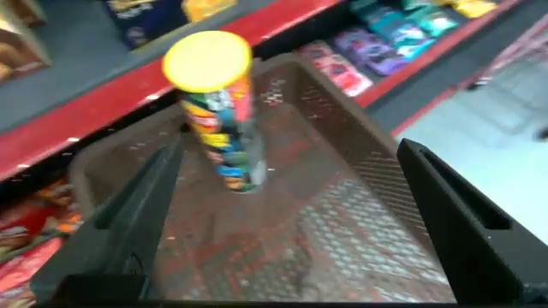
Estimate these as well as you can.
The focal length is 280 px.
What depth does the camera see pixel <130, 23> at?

approximately 34cm

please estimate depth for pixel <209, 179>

approximately 45cm

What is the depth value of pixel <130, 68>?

approximately 36cm

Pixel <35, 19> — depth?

approximately 39cm

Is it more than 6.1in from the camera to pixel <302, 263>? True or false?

true

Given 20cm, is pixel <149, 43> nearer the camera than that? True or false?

false

